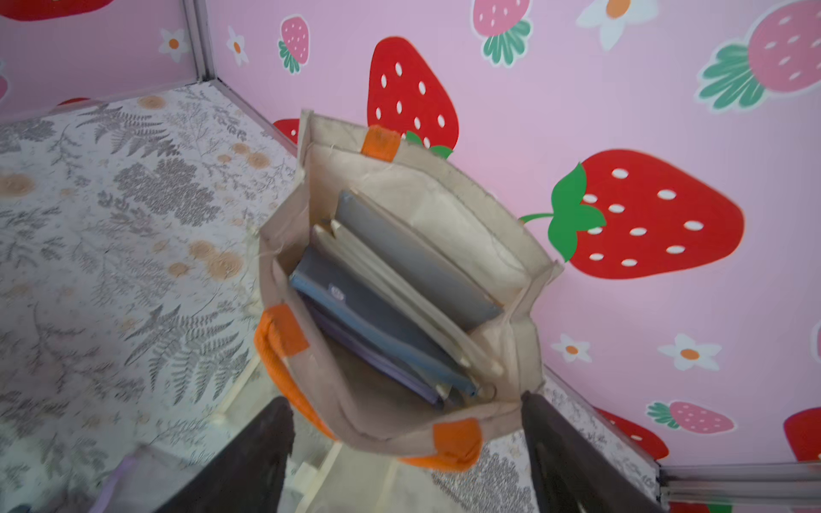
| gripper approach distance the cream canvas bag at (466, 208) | 0.27 metres |
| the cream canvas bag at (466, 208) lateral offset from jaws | 0.07 metres to the right |
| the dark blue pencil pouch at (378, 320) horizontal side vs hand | left |
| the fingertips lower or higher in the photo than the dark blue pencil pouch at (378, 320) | lower |
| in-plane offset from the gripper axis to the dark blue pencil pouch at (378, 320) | 0.03 metres to the left; 0.10 metres down |
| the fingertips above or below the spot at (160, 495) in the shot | above |
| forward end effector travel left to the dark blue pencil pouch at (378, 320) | 0.17 metres |
